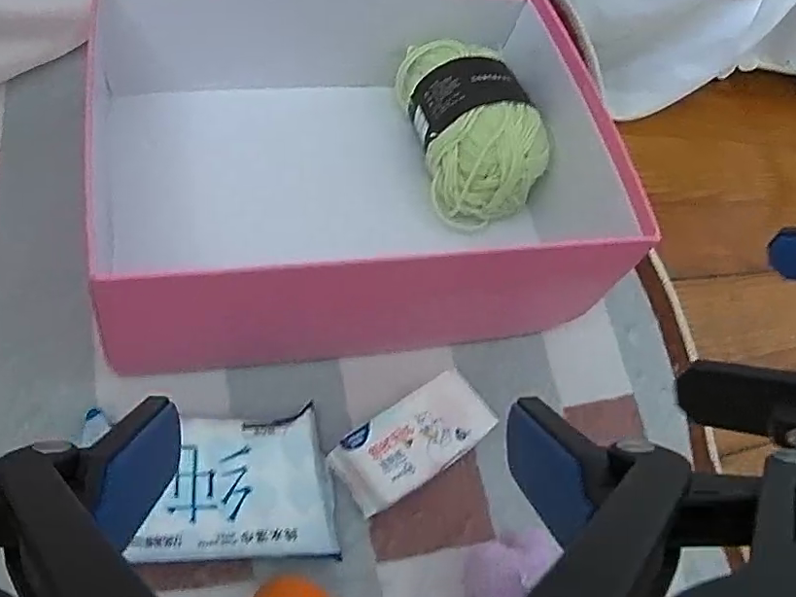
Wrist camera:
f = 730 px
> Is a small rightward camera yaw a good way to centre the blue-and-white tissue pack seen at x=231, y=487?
no
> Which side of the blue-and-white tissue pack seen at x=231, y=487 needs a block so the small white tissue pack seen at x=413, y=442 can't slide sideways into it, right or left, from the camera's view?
right
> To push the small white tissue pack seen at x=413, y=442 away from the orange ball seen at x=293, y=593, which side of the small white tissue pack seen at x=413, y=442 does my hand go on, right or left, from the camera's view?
left
